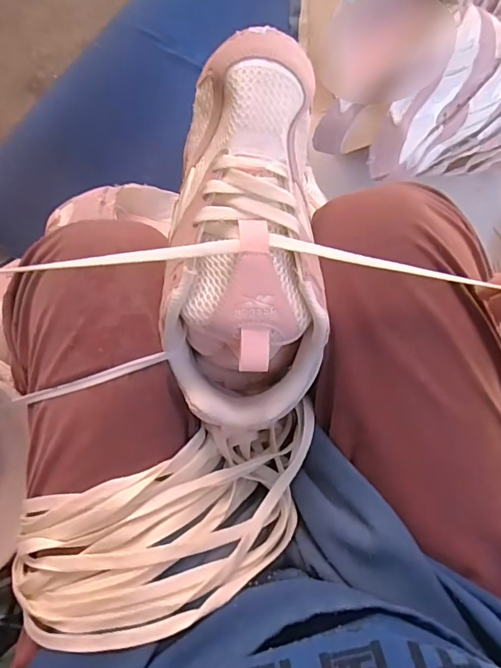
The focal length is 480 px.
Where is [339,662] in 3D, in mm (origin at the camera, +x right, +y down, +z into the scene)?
(40, 148, 218)

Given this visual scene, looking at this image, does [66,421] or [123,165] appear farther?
[123,165]

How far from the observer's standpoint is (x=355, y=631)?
0.755 feet

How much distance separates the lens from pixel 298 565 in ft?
1.02

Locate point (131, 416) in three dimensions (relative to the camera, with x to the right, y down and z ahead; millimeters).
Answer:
(-69, 48, 281)

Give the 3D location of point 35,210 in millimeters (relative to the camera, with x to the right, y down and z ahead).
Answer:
(-294, -169, 660)

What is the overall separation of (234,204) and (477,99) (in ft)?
1.44

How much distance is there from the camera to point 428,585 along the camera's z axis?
0.27m

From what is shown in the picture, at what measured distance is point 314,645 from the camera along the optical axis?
22.6cm

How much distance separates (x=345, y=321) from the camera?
28.3cm

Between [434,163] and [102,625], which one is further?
[434,163]

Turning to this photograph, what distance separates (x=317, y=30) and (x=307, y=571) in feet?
2.31

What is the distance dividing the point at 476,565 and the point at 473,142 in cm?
50.8

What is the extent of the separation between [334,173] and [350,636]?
1.901ft

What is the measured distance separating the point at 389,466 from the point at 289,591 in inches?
3.59

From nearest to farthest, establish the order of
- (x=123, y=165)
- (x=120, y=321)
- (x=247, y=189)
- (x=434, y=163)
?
(x=247, y=189) → (x=120, y=321) → (x=434, y=163) → (x=123, y=165)

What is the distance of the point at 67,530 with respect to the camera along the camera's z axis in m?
0.28

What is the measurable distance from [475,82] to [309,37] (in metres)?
0.28

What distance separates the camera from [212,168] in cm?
26.5

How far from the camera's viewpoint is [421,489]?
273 millimetres

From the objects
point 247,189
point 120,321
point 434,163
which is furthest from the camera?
point 434,163

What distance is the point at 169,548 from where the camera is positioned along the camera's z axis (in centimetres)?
27.4

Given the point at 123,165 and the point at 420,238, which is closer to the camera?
the point at 420,238
